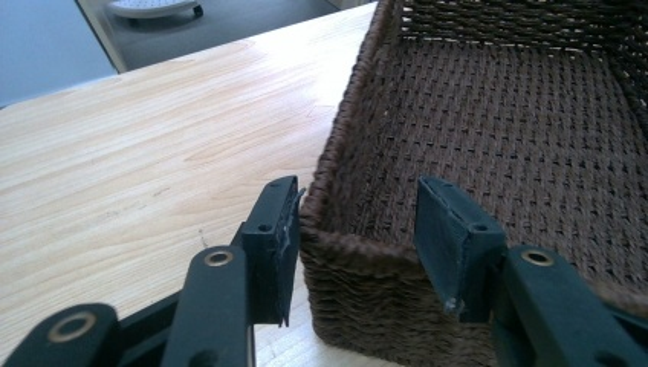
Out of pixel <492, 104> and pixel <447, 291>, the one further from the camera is pixel <492, 104>.
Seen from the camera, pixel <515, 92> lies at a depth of 13.5 inches.
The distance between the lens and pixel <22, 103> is 14.1 inches.
